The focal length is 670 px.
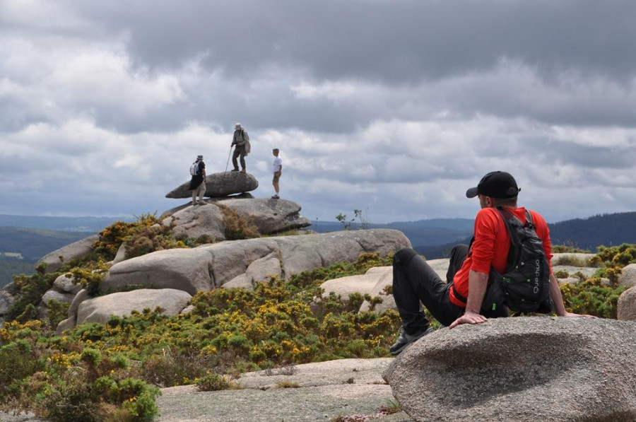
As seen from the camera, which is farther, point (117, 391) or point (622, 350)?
point (117, 391)

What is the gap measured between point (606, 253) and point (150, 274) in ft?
49.5

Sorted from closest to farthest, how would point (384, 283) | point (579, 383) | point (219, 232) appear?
point (579, 383) < point (384, 283) < point (219, 232)

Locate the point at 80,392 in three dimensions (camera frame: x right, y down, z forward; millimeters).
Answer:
(-3049, 2335, 8570)

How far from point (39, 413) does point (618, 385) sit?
23.3 feet

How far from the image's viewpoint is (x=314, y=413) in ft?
26.5

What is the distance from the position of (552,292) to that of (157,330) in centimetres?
1240

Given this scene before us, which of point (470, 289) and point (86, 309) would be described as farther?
point (86, 309)

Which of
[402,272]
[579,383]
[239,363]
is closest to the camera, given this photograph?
[579,383]

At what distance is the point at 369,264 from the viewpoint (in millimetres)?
24984

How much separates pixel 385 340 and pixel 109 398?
729 centimetres

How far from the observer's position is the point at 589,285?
1673 centimetres

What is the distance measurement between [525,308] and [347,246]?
22513mm

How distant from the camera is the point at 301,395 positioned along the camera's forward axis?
912cm

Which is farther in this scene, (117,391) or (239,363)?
(239,363)

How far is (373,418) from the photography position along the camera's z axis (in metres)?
7.59

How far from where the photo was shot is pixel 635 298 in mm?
10734

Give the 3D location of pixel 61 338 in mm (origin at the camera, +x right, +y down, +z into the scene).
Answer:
(-5679, 2828, 14734)

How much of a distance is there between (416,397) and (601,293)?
34.5 ft

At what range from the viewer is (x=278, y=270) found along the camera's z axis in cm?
2567

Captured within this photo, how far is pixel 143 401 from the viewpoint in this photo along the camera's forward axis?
8.06 m

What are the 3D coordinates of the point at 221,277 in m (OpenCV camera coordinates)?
(-3.60, 2.48, 24.89)

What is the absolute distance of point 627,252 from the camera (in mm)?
19188
